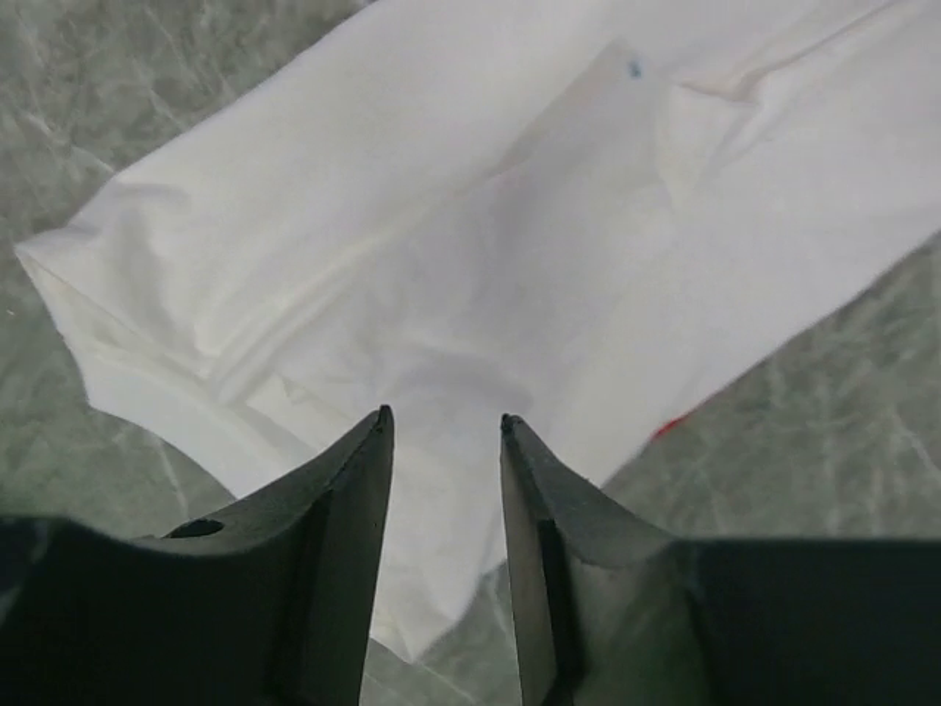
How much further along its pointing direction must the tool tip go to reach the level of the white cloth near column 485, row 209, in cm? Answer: approx. 14.2 centimeters
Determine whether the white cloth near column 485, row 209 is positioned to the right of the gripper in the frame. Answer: yes
